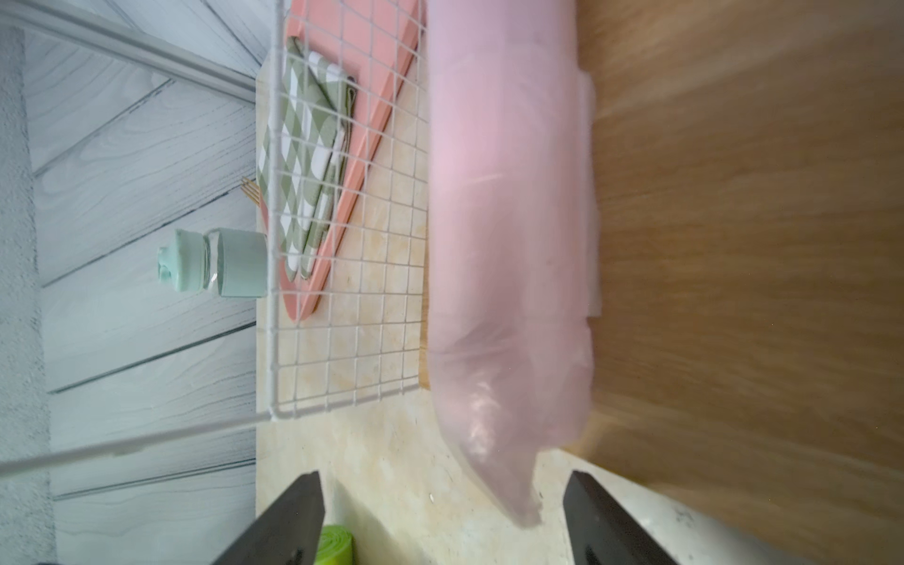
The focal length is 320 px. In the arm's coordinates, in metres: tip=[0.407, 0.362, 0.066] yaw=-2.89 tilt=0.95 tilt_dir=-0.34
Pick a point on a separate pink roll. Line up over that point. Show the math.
Separate pink roll: at (513, 205)
Going straight down, the gripper lands at: (519, 446)
Gap right in the image ≈ 0.021 m
Gap up in the image ≈ 0.074 m
Image right, in the arm's axes = (cos(yaw), sin(yaw)) = (cos(-2.89), sin(-2.89)) = (-0.969, -0.249)
Image up, in the arm's axes = (-sin(yaw), cos(yaw)) = (0.249, -0.969)
Move = gap right × image right + gap up × image up = 0.021 × (-0.969, -0.249) + 0.074 × (0.249, -0.969) = (-0.002, -0.077) m
New position = tip + move = (0.407, 0.362) + (-0.002, -0.077) = (0.405, 0.285) m
Distance to move = √((-0.002)² + (-0.077)²) = 0.077 m
Lined up to begin with (within 0.02 m)? 0.077 ≥ 0.02, so no
